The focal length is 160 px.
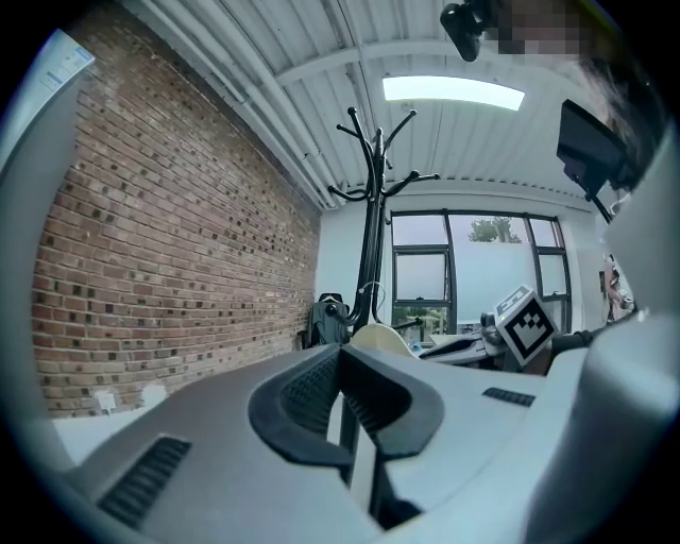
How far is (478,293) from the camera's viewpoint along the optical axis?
193.1 cm

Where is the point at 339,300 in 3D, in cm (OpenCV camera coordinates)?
(-0.4, 41.5, 217.4)

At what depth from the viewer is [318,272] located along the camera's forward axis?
8.196 feet

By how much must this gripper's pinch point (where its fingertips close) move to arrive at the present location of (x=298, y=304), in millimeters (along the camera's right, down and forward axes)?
(-538, 385, 1867)

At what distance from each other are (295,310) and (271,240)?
91.3cm

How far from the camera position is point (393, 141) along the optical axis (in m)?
1.572

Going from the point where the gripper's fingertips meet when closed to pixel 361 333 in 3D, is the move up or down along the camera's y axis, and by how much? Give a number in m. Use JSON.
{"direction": "down", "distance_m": 0.056}

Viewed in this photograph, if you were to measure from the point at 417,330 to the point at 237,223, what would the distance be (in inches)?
100.17

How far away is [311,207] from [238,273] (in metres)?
1.561

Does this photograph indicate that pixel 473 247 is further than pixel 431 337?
Yes

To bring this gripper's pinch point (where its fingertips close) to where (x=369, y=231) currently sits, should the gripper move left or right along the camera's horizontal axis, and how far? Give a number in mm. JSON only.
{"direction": "right", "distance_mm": 63}

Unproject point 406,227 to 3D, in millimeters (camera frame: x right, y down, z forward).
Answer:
(1082, -685, 2450)

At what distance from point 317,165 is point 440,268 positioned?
2.240m

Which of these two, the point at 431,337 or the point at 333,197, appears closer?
the point at 431,337

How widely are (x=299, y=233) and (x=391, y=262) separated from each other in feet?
4.428

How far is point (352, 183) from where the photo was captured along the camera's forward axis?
7.930 feet

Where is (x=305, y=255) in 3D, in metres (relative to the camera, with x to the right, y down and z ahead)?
(-0.465, -0.197, 2.139)

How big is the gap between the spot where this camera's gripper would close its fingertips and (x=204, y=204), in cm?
124.3

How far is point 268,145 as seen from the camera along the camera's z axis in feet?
4.228

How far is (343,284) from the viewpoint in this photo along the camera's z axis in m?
2.353

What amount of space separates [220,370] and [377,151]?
1.589m

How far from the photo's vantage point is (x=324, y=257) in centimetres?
252.4

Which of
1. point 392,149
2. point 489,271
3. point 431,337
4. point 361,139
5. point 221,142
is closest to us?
point 361,139

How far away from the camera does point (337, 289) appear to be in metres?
2.361

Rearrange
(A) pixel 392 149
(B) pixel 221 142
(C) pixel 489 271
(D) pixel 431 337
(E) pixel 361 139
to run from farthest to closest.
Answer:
(C) pixel 489 271 > (A) pixel 392 149 > (D) pixel 431 337 > (B) pixel 221 142 > (E) pixel 361 139

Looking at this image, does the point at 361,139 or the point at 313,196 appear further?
the point at 313,196

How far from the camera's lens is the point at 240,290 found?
3.794 feet
